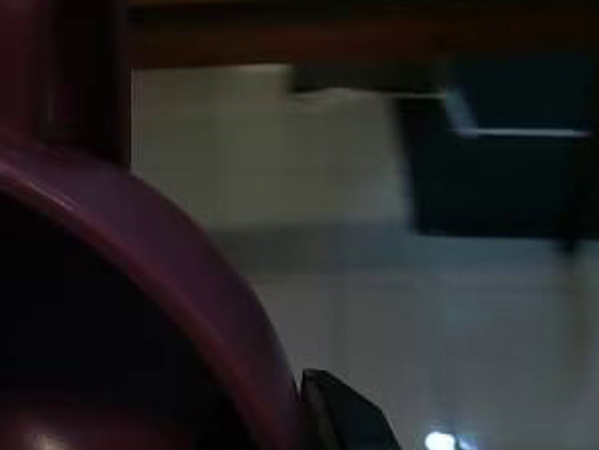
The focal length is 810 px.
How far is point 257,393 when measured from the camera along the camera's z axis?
6.9 cm

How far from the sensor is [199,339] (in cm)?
6.6

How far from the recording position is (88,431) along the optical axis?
0.390 ft

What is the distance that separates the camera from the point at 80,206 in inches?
2.46

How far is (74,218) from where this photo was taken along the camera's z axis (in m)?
0.062

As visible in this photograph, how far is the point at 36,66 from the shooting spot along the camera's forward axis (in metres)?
0.078
